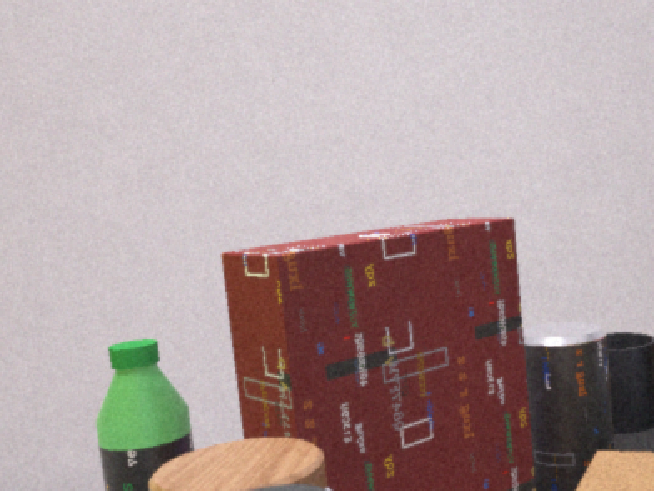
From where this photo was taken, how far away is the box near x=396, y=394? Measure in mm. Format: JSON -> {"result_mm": 499}
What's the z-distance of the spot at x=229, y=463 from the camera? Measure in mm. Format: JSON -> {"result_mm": 354}
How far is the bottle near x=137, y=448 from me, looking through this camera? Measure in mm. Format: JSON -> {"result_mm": 582}
